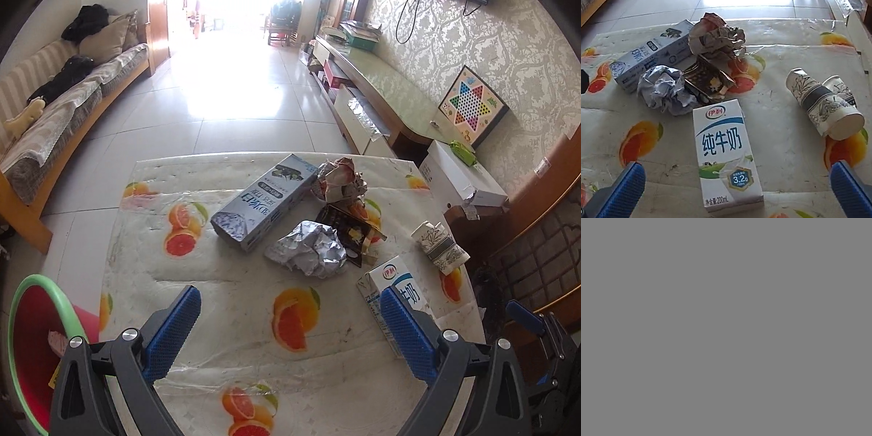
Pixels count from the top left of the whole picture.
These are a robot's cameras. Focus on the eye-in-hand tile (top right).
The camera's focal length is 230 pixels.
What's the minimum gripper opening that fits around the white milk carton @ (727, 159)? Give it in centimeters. Probably around 5.2 cm.
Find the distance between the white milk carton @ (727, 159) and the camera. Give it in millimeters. It's roughly 202 mm from the lens.
